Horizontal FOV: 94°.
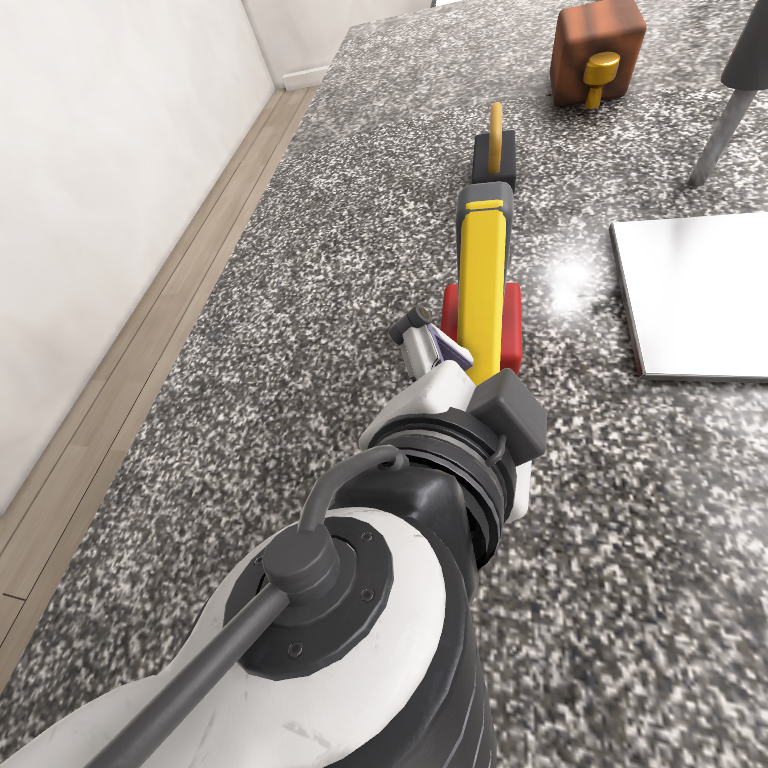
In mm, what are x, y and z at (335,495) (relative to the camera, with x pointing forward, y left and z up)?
(122, 17, -38)

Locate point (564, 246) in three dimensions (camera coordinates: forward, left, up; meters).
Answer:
(0.446, -0.228, 0.173)

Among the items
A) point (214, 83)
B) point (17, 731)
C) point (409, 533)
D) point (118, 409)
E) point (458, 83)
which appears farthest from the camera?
point (214, 83)

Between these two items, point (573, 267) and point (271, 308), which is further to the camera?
point (271, 308)

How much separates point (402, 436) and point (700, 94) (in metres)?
0.776

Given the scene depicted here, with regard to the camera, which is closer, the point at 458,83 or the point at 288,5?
the point at 458,83

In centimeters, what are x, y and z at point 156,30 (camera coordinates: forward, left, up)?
(205.9, 132.4, 205.8)

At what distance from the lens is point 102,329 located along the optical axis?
1832 mm

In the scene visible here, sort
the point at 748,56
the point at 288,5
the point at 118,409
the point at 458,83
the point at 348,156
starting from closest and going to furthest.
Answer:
the point at 748,56, the point at 348,156, the point at 458,83, the point at 118,409, the point at 288,5

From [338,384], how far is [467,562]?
11.94 inches

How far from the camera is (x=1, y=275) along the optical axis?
1.439m

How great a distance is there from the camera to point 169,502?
0.381 m

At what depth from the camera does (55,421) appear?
1.644 metres

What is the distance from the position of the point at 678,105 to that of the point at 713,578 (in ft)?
2.187

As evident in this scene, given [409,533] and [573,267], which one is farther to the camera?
[573,267]

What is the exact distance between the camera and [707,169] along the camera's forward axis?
1.414 ft

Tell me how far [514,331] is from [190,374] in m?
0.405

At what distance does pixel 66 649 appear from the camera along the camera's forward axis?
0.327m

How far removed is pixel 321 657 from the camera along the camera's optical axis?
0.065 meters

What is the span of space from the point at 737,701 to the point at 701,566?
7.7cm

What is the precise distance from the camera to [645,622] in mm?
254

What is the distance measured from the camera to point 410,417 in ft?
0.495

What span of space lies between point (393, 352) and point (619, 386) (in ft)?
0.766
